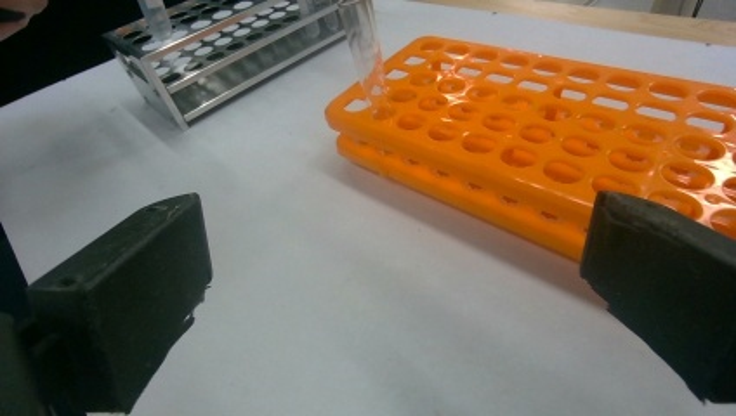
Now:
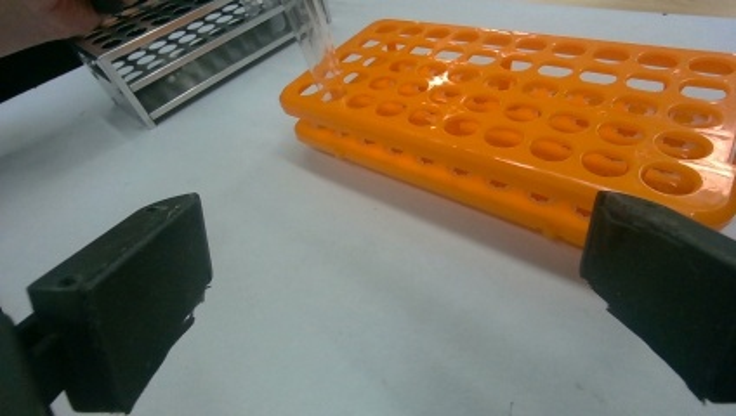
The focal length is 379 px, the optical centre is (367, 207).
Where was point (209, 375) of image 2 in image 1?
[249, 389]
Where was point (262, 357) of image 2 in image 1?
[303, 374]
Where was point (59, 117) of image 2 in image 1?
[90, 112]
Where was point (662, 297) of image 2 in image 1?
on the gripper
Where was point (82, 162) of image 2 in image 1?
[114, 160]
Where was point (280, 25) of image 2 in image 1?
[314, 33]
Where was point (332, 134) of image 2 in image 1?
[373, 150]
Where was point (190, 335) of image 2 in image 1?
[228, 346]
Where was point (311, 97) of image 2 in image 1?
[354, 113]
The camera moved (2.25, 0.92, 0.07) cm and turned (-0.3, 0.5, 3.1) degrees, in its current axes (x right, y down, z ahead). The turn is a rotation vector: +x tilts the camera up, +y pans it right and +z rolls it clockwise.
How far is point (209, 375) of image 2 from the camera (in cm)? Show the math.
In image 1: (249, 389)
Lens distortion: small
Without the rotation = (249, 389) rotated by (0.3, -0.5, -3.1) degrees = (256, 393)
Shift in x = 256 − 209 = 47 px
Pixels from centre = 256 − 367 = -111 px
Depth = (focal length × move right − pixels from centre × move ahead) / shift = (379 × 2.25 − (-111) × 0.07) / 47 = (852.75 − (-7.77)) / 47 = 860.52 / 47 = 18.3 cm
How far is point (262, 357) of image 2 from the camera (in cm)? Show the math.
In image 1: (303, 374)
Lens distortion: small
Without the rotation = (303, 374) rotated by (0.3, -0.5, -3.1) degrees = (309, 375)
Shift in x = 309 − 262 = 47 px
Pixels from centre = 309 − 367 = -58 px
Depth = (focal length × move right − pixels from centre × move ahead) / shift = (379 × 2.25 − (-58) × 0.07) / 47 = (852.75 − (-4.06)) / 47 = 856.81 / 47 = 18.2 cm
